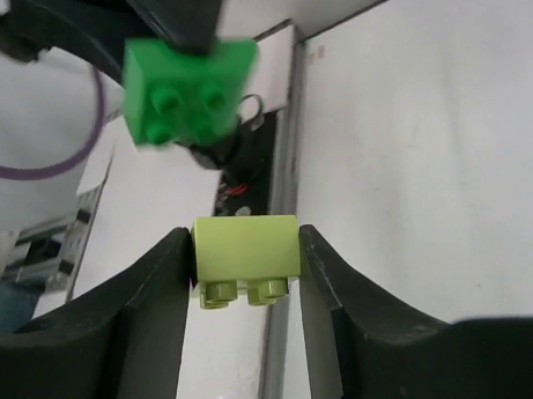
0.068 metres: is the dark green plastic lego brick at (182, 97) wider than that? No.
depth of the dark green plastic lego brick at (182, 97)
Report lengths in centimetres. It's about 15 centimetres away.
